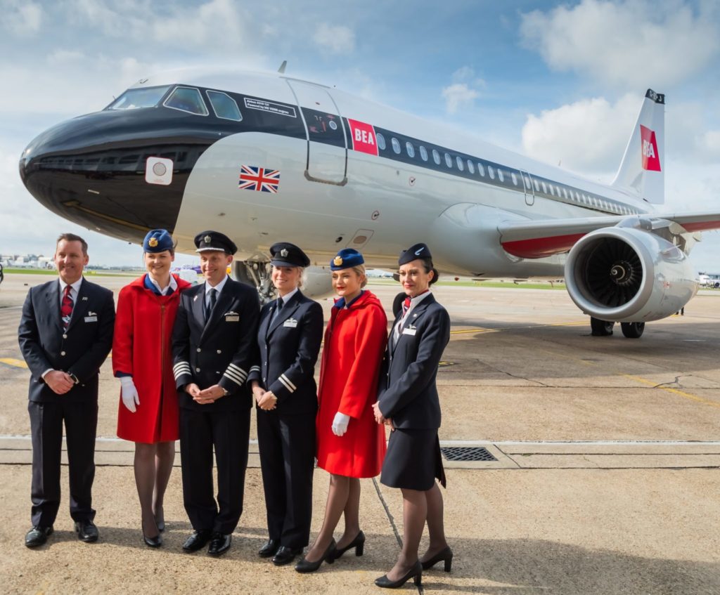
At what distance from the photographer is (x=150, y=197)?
6574mm

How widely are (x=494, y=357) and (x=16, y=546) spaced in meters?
7.36

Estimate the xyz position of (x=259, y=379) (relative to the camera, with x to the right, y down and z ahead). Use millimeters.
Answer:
(-522, 429, 3010)

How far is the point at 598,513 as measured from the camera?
3.25m

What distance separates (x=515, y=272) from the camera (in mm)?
12109

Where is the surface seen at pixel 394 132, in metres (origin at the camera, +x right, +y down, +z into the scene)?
(0.54, -2.55, 8.91)

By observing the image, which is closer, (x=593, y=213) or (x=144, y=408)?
(x=144, y=408)

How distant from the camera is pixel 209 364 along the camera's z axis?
9.79ft

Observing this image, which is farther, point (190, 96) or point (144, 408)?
point (190, 96)

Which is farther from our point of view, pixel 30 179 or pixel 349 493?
pixel 30 179

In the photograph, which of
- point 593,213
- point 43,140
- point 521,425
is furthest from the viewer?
point 593,213

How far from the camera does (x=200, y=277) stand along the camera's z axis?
6147cm

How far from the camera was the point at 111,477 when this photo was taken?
12.0ft

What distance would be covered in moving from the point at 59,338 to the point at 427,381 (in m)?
1.96

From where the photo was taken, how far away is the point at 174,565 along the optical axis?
2.67m

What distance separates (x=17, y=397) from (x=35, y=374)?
3098 millimetres

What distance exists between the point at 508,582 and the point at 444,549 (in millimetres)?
305

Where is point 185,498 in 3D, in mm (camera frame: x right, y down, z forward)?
(-906, 1047, 3006)

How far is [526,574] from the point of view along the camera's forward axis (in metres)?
2.63

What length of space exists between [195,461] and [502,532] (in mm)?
1649

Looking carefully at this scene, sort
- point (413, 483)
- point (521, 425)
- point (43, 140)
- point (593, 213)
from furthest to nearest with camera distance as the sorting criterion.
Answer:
1. point (593, 213)
2. point (43, 140)
3. point (521, 425)
4. point (413, 483)

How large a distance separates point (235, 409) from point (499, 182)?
360 inches

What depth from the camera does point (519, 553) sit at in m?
2.82
